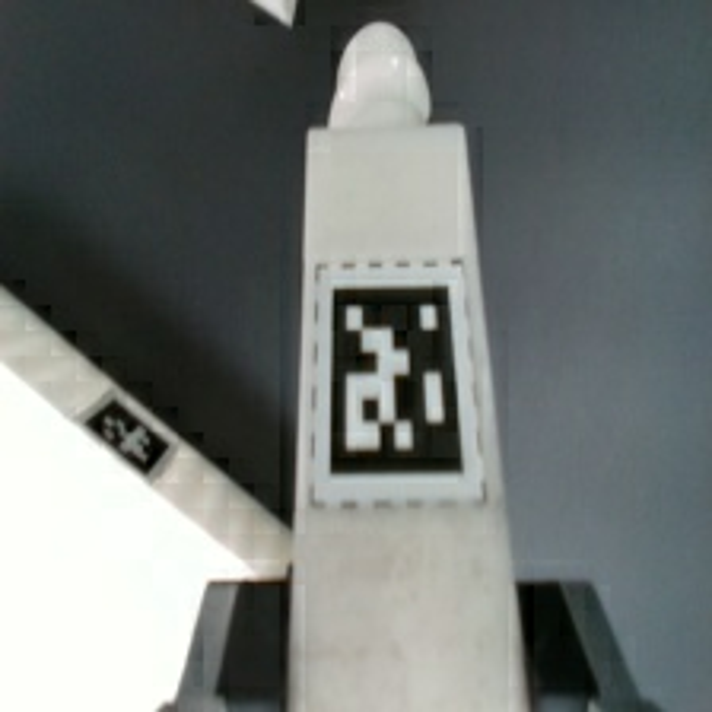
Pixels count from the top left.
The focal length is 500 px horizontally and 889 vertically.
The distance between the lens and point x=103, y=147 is 164 mm.
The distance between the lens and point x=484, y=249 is 171 mm.
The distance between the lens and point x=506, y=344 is 173 mm.
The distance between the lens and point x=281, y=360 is 171 mm.
